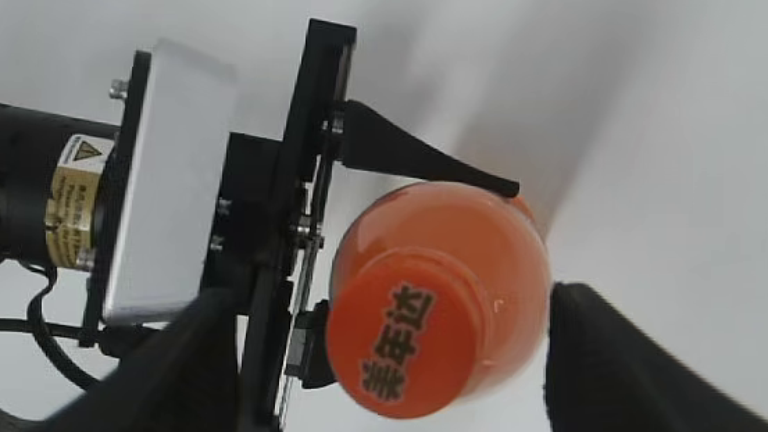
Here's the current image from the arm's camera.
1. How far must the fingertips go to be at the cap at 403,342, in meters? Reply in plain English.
Straight-line range from the fingertips to the cap at 403,342: 0.005 m.
